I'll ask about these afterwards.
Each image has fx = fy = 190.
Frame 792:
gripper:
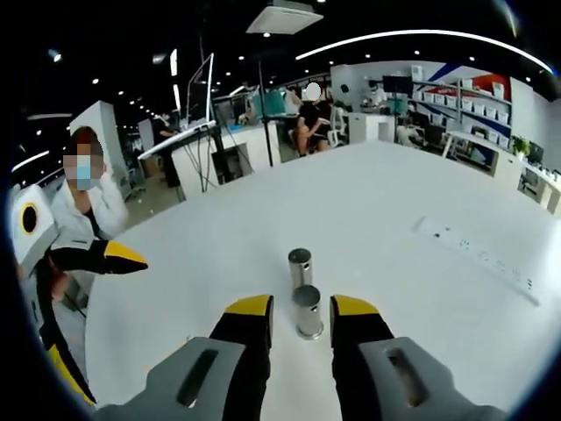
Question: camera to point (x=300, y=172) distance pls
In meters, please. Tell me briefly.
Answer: Around 0.498 m.

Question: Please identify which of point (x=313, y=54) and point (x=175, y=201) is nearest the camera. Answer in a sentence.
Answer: Pretty sure it's point (x=175, y=201).

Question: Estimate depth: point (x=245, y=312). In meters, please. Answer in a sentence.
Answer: I'd estimate 0.085 m.

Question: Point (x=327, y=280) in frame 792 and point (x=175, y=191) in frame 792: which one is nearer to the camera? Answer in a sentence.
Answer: Point (x=327, y=280) in frame 792 sits closer.

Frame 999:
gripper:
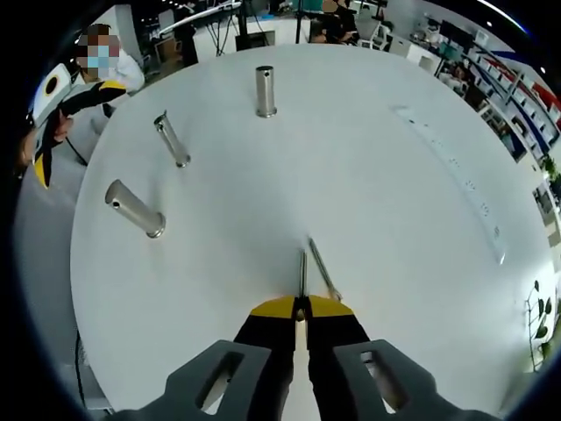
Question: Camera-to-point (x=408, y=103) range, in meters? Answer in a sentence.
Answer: It's about 0.260 m away.

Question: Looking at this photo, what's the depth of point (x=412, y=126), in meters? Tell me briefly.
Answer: About 0.221 m from the camera.

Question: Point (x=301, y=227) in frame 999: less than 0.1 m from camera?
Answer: No

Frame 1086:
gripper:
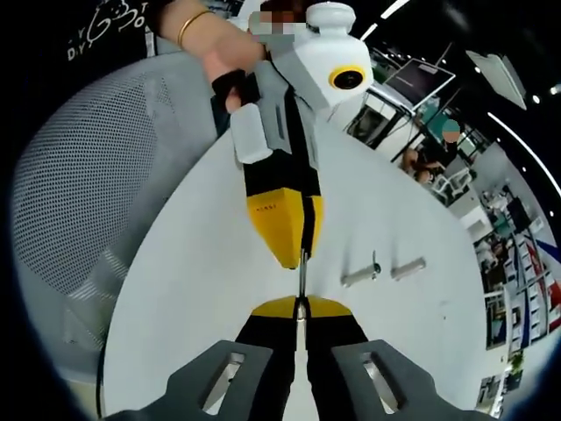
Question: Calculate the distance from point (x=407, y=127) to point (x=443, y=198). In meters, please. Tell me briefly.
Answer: About 2.002 m.

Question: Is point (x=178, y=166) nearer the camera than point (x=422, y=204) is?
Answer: Yes

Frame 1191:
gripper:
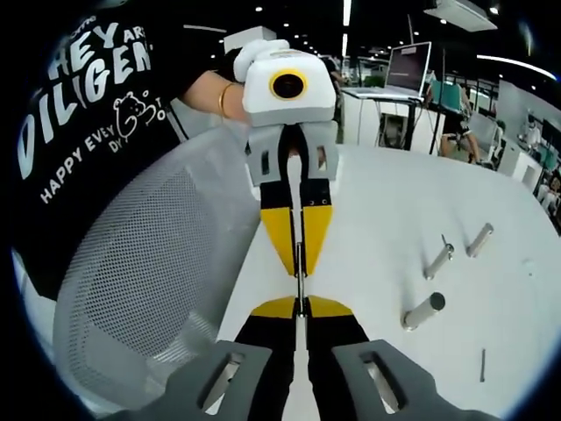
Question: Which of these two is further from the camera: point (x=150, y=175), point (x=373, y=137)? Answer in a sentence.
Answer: My answer is point (x=373, y=137).

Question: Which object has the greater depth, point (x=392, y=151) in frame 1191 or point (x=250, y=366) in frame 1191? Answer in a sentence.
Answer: I'd go with point (x=392, y=151) in frame 1191.

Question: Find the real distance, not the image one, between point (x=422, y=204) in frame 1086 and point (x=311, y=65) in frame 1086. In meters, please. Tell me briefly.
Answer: 0.568 m

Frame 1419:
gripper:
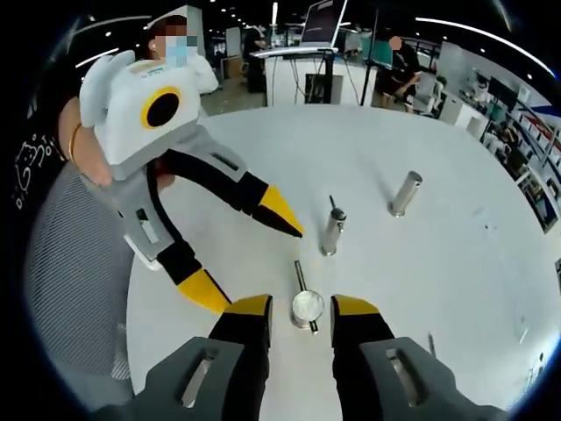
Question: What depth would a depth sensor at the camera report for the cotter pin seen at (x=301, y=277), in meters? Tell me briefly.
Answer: 0.174 m or so.

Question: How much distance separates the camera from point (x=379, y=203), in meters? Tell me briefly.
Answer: 0.238 m or so.

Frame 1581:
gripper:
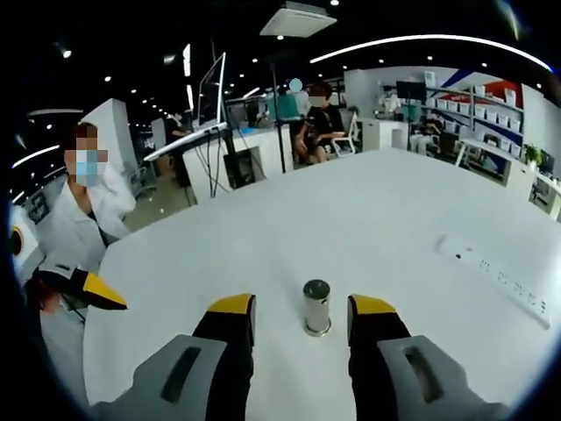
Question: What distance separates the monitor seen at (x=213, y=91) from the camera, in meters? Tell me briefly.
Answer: 0.470 m from the camera.

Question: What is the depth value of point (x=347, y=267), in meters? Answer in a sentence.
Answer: I'd say 0.217 m.

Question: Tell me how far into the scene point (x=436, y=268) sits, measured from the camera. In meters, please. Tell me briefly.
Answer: 0.181 m or so.

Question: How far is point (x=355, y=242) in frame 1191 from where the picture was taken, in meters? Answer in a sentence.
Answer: It's about 0.257 m away.

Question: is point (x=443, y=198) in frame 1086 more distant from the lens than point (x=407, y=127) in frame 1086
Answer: Yes

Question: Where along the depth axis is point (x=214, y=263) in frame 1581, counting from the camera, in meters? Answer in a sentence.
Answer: It's roughly 0.247 m from the lens.

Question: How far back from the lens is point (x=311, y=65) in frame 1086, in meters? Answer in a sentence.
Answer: The camera is 0.092 m from point (x=311, y=65) in frame 1086.

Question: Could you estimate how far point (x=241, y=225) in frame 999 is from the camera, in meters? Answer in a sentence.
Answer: That's 0.146 m.

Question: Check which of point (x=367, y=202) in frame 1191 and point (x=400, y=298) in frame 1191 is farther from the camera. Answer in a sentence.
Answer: It would be point (x=367, y=202) in frame 1191.

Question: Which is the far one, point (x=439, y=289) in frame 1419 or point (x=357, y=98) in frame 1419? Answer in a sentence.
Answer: Point (x=357, y=98) in frame 1419 is more distant.

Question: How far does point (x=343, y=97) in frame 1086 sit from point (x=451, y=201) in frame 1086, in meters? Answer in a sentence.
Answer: I'd say 3.746 m.

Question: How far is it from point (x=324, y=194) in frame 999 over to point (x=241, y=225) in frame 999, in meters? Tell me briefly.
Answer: roughly 0.075 m

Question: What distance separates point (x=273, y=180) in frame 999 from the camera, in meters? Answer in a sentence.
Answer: Point (x=273, y=180) in frame 999 sits about 0.165 m away.

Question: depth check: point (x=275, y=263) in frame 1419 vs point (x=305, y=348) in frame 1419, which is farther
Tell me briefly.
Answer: Point (x=275, y=263) in frame 1419, I'd say.

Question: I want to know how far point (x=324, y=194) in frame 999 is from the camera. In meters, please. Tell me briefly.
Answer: Estimated at 0.160 m.

